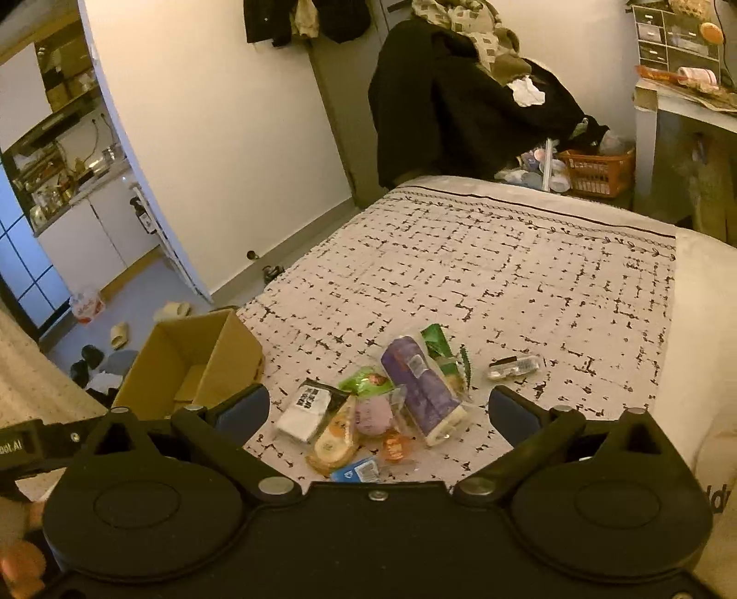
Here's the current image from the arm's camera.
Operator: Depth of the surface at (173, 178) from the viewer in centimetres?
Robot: 114.9
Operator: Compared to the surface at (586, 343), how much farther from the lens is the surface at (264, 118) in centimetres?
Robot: 101.2
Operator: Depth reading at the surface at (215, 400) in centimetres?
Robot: 33.0
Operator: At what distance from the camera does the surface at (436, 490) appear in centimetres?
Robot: 5.6
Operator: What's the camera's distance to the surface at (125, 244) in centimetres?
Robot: 199.6
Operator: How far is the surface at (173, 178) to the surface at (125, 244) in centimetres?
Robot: 132.5
